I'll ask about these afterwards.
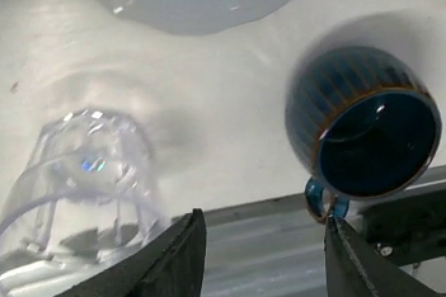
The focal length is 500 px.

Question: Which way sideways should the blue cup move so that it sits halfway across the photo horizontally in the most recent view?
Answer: left

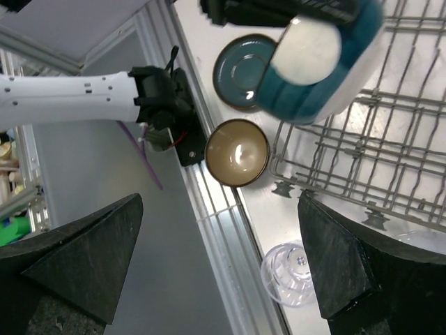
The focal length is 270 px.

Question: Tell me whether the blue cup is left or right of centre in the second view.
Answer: right

